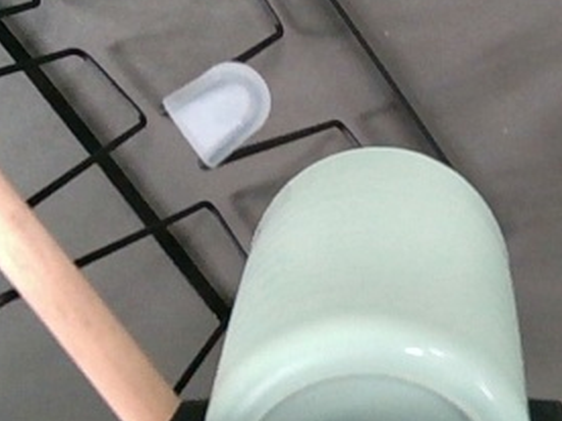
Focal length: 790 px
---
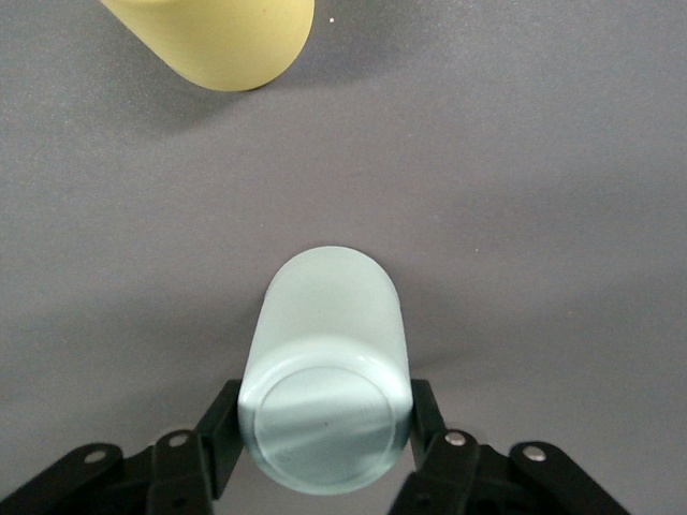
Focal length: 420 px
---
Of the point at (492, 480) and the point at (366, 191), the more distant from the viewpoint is the point at (366, 191).
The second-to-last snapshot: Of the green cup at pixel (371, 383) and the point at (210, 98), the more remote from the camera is the point at (210, 98).
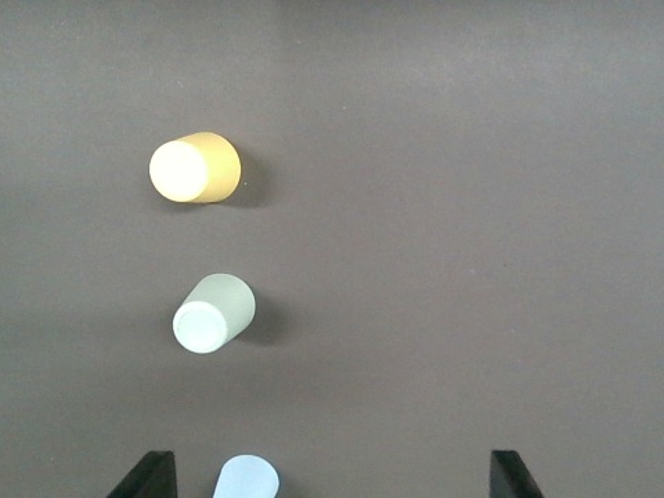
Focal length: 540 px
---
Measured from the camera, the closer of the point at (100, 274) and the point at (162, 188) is the point at (162, 188).
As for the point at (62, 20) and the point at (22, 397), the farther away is the point at (22, 397).
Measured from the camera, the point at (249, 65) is 57.6 cm away.
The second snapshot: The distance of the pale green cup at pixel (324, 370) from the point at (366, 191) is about 10.1 cm.
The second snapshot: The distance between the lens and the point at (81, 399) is 21.6 cm.
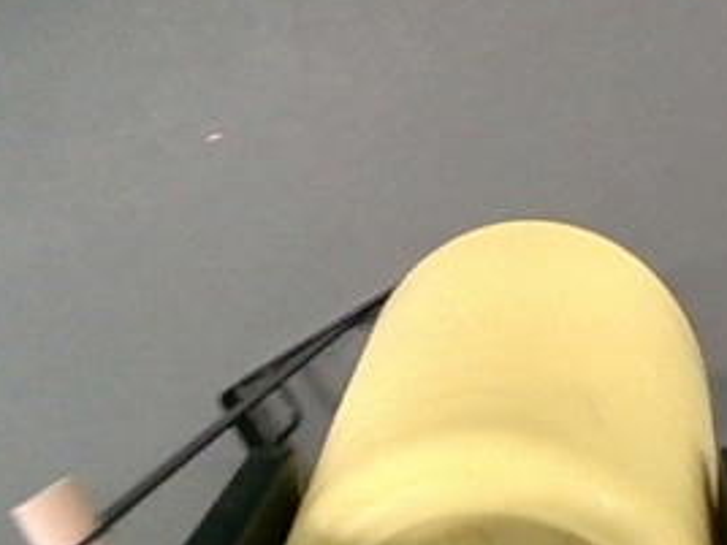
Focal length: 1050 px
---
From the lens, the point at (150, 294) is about 44.9 cm away.
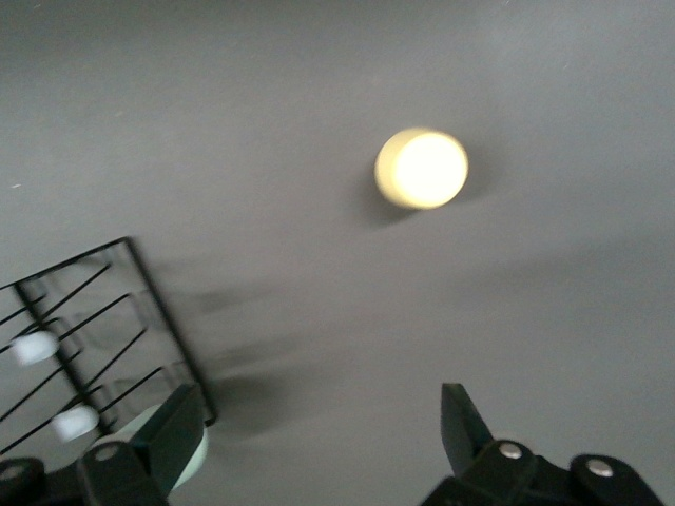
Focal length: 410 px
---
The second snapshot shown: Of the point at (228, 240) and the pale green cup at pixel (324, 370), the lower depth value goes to the pale green cup at pixel (324, 370).
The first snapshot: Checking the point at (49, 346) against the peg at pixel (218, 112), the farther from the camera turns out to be the point at (49, 346).
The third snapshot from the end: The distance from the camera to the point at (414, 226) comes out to 59.3 cm.
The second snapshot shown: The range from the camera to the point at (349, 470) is 13.2 cm.
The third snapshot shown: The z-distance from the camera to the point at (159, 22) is 57.5 cm.
